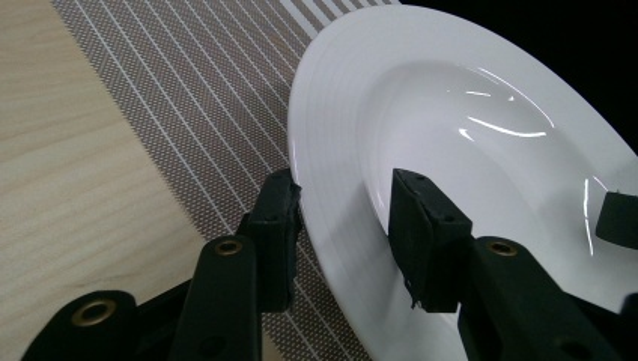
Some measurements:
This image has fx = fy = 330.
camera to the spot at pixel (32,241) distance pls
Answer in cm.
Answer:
13.0 cm.
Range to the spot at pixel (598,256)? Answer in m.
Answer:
0.171 m.
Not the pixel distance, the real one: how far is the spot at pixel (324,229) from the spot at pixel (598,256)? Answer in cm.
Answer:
16.6 cm.
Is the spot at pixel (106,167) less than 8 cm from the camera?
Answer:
No.
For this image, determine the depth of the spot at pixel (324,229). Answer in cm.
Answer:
9.5 cm.
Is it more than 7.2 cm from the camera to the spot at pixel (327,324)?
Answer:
Yes.
